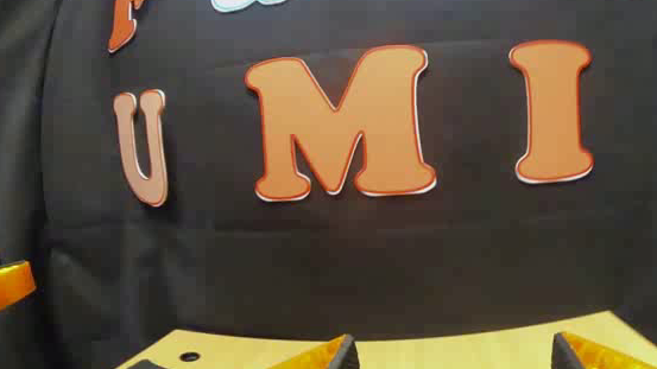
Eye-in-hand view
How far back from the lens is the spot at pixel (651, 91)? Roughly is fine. I'd estimate 0.59 m.
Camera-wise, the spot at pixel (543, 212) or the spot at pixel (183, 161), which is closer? The nearer one is the spot at pixel (543, 212).
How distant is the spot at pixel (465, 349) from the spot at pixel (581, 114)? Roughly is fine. About 0.62 m, straight-line.
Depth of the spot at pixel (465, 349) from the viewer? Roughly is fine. 0.70 m.
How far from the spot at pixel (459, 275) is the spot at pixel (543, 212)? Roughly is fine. Just about 0.23 m.
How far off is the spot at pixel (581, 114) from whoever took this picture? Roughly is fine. Roughly 0.63 m from the viewpoint.
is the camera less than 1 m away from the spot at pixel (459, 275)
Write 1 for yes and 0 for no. 1
